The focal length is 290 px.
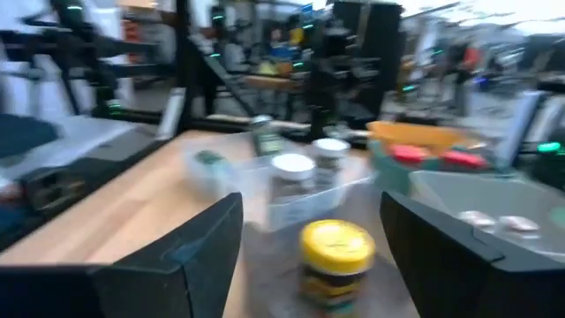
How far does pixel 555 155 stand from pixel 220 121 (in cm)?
362.2

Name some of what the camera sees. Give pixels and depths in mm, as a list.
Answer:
- yellow-lidded jar (335,252): 190 mm

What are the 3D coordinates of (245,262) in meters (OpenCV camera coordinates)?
(-0.038, 0.114, 0.315)

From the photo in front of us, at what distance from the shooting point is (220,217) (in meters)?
0.085

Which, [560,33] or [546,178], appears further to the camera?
[560,33]

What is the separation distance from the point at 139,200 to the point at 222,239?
373 millimetres

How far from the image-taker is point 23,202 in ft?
1.158

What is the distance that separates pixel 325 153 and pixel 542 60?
4.912 meters

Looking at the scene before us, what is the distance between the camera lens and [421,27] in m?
4.194

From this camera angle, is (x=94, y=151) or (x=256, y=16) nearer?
(x=94, y=151)

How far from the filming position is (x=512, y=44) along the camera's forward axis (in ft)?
12.796

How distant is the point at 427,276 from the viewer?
77mm

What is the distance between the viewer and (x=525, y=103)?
234.0 centimetres

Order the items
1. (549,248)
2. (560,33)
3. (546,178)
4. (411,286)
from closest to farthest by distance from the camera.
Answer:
(411,286) → (549,248) → (546,178) → (560,33)

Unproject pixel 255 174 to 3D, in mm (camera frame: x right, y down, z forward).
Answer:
(-40, 25, 467)

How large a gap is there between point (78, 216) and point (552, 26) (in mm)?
5391

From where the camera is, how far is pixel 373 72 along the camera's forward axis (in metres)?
0.601

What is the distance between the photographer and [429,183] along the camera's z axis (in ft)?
1.388
